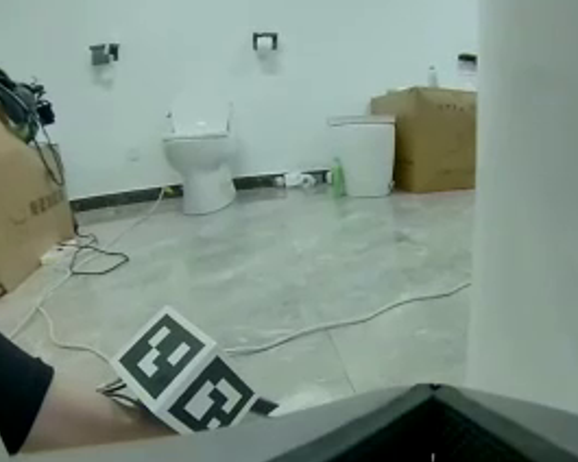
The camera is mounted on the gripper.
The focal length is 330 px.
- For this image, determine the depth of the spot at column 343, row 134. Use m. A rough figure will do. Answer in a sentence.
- Measured from the camera, the spot at column 343, row 134 is 1.8 m away.
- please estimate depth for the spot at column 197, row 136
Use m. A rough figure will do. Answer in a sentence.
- The spot at column 197, row 136 sits 1.7 m from the camera.
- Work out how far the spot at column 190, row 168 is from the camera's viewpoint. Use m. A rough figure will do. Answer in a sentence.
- Relative to the camera, the spot at column 190, row 168 sits at a depth of 1.8 m.
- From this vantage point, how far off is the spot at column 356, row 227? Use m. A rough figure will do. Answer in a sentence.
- Judging by eye, the spot at column 356, row 227 is 1.3 m from the camera.
